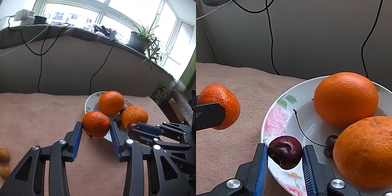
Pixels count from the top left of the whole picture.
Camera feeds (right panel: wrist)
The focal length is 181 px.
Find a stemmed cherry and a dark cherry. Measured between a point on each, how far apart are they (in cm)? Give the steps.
Stemmed cherry: pixel (329, 145), depth ≈ 17.9 cm
Dark cherry: pixel (285, 152), depth ≈ 11.3 cm
Gap across the image ≈ 4.8 cm
Depth gap = 17.9 - 11.3 = 6.6 cm
Straight-line distance = √(gap across the image² + depth gap²) = √(4.8² + 6.6²) = 8.2 cm
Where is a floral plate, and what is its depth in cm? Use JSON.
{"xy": [273, 121], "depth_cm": 20.7}
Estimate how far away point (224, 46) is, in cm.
53.4
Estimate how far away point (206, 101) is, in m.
0.138
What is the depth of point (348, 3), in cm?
29.5
